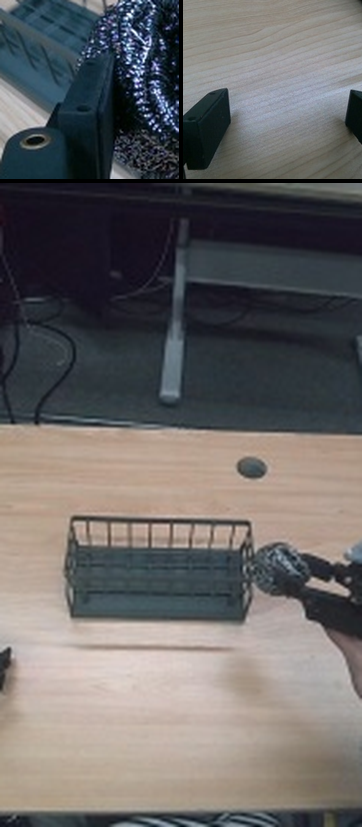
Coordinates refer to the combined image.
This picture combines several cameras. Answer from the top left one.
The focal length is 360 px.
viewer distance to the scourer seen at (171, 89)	3.6 inches
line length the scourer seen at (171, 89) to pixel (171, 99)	0.1 inches
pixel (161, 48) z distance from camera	3.9 inches
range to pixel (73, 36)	12.6 inches
